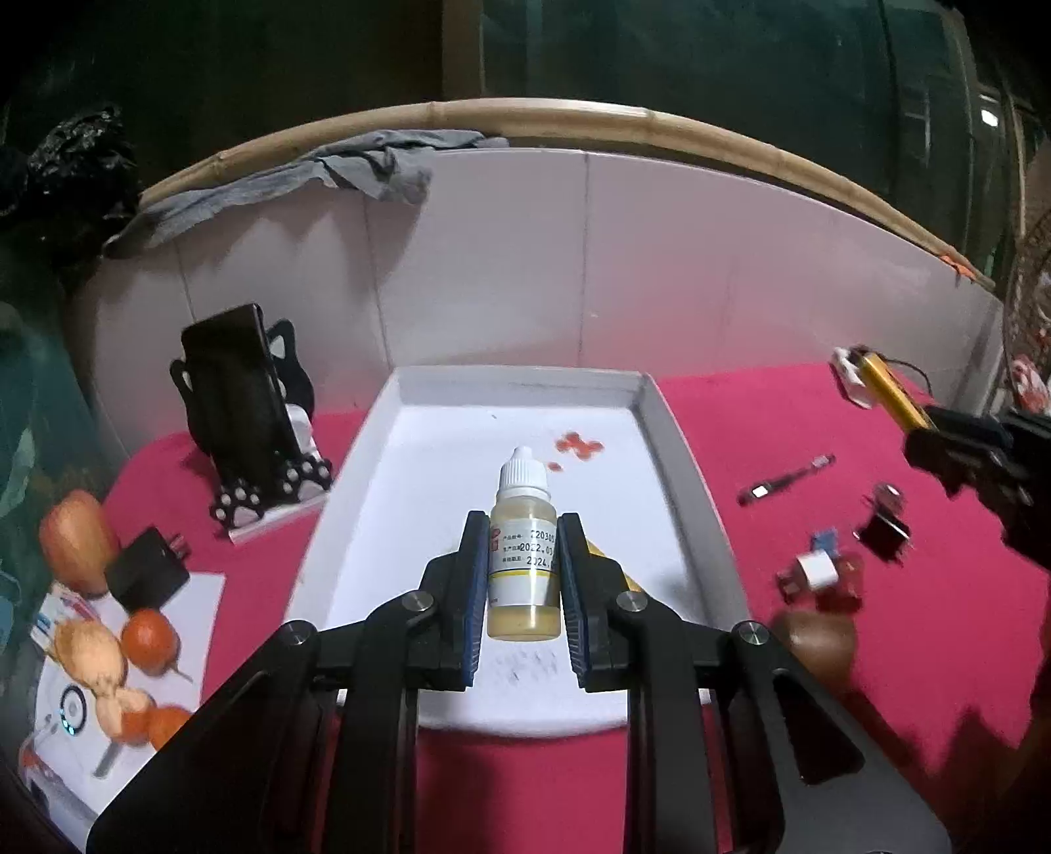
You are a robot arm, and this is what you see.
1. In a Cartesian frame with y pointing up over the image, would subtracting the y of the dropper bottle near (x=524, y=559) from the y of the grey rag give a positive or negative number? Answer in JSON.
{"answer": "positive"}
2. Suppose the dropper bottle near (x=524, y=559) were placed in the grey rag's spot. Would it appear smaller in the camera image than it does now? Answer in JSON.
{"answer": "yes"}
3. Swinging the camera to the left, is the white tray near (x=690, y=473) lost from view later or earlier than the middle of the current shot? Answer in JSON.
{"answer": "earlier"}
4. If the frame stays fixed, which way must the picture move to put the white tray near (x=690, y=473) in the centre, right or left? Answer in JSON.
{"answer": "left"}
